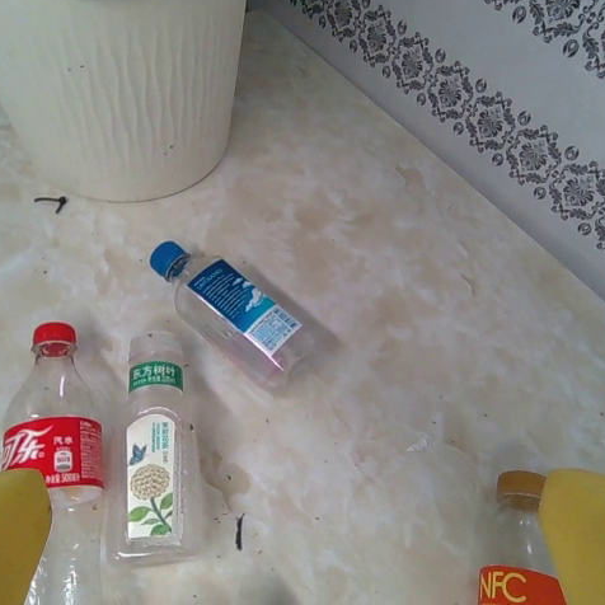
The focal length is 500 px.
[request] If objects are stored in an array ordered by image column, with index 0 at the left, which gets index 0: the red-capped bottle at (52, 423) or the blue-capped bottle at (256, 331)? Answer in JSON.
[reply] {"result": "the red-capped bottle"}
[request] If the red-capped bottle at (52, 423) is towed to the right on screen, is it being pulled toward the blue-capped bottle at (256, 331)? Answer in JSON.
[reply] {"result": "yes"}
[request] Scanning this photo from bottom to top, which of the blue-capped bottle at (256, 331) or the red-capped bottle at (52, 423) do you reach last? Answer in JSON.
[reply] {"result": "the blue-capped bottle"}
